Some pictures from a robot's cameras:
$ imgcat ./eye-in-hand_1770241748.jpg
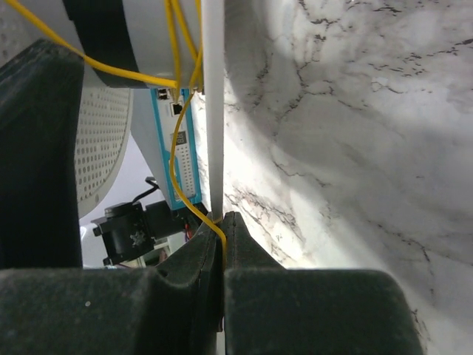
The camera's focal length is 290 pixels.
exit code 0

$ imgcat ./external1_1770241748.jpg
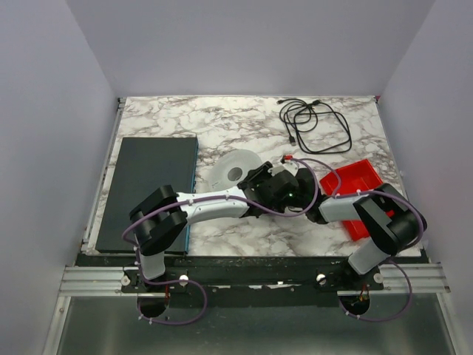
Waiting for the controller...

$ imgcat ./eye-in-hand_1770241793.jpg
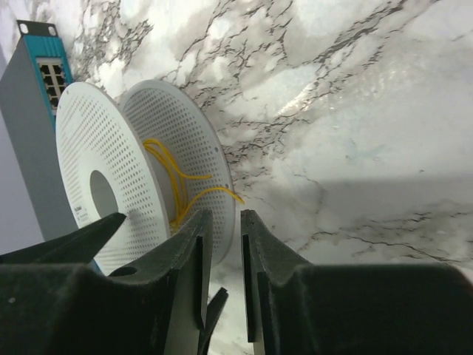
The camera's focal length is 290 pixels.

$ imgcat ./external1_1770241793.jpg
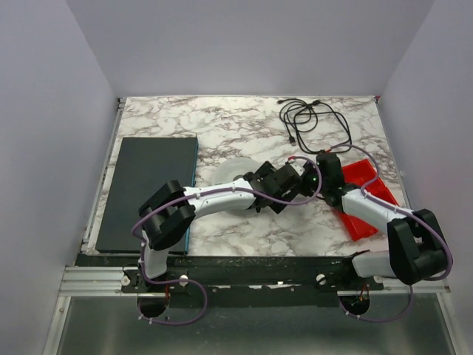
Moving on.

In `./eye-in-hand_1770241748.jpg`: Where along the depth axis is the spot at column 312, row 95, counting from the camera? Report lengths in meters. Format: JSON {"answer_m": 0.146}
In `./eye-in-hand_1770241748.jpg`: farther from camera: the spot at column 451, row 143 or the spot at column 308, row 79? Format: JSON {"answer": "spot at column 308, row 79"}
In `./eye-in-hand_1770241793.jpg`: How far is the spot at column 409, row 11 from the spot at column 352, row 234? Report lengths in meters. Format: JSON {"answer_m": 0.117}
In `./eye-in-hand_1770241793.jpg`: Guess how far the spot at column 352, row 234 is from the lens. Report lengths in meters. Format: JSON {"answer_m": 0.173}
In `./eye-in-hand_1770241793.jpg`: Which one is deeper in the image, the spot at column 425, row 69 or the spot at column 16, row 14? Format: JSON {"answer": "spot at column 16, row 14"}
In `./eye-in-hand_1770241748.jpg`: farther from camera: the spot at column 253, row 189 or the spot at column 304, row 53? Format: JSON {"answer": "spot at column 253, row 189"}
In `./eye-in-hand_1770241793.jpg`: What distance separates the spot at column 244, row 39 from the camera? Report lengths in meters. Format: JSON {"answer_m": 0.189}
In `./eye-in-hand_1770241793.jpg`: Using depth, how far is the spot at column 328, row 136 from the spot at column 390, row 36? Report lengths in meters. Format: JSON {"answer_m": 0.057}
